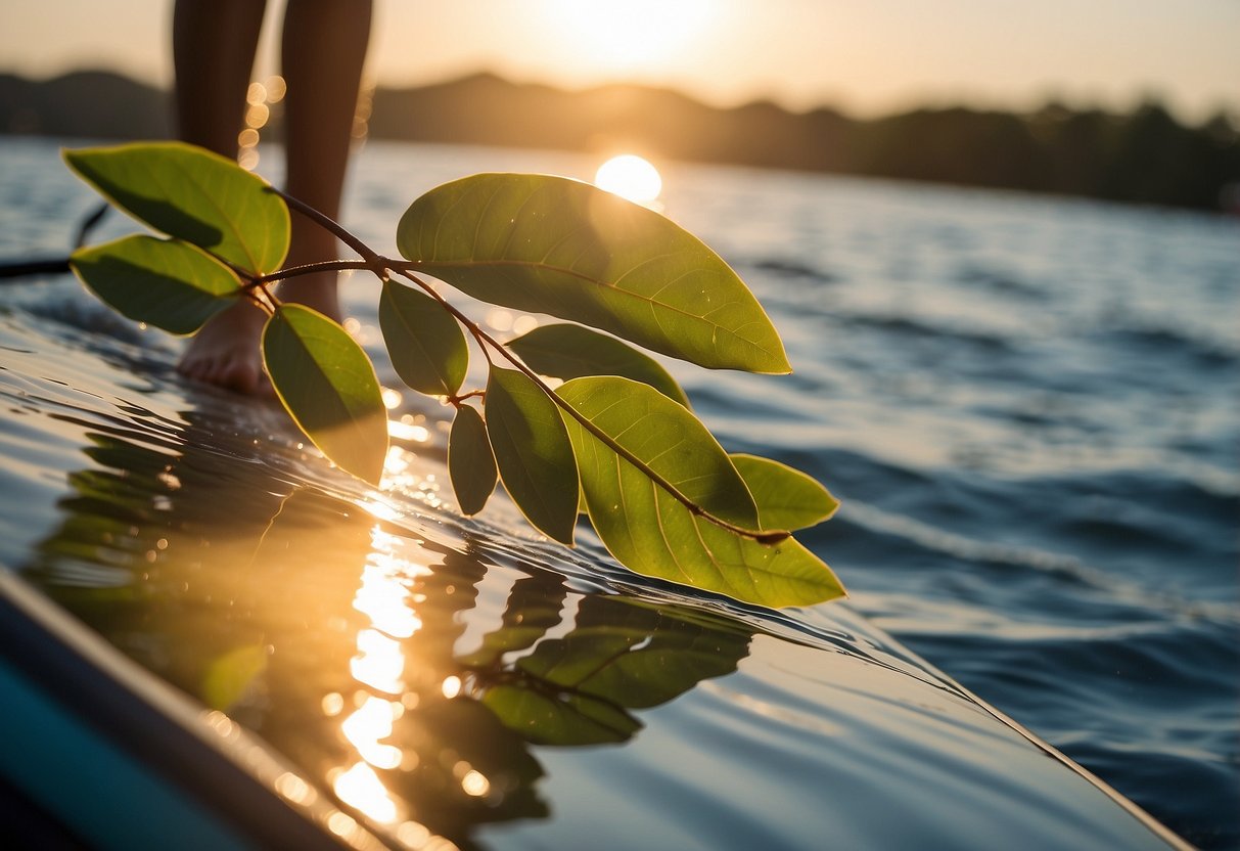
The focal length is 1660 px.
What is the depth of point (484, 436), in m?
0.57
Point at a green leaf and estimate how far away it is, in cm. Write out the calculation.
Position in the image: (590, 267)
Endpoints: (415, 204), (780, 342)
Size in the image = √((780 − 415)² + (342 − 204)²) = 390 px
Actual size ≈ 12.4 cm
Distance from the camera = focal length × actual size / size in the image = 1660 × 12.4 / 390 = 52.8 cm
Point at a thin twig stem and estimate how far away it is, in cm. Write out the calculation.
Position in the image: (590, 427)
Endpoints: (389, 267), (776, 542)
Size in the image = √((776 − 389)² + (542 − 267)²) = 475 px
Actual size ≈ 16.0 cm
Distance from the camera = focal length × actual size / size in the image = 1660 × 16.0 / 475 = 55.9 cm
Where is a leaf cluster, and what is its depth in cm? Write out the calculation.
Position in the image: (517, 409)
Endpoints: (64, 155), (833, 502)
Size in the image = √((833 − 64)² + (502 − 155)²) = 844 px
Actual size ≈ 28.0 cm
Distance from the camera = focal length × actual size / size in the image = 1660 × 28.0 / 844 = 55.1 cm
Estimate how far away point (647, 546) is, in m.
0.58
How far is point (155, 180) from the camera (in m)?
0.51
